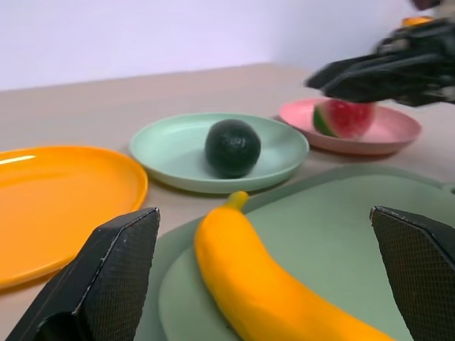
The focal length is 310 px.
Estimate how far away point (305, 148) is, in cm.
33.3
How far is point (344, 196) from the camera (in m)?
0.286
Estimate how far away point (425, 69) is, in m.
0.234
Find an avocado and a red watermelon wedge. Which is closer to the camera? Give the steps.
Avocado: at (233, 144), depth: about 30.4 cm
Red watermelon wedge: at (338, 118), depth: about 38.3 cm
Depths: 30.4 < 38.3
Closer: avocado
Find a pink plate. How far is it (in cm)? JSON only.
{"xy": [392, 130], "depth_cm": 42.5}
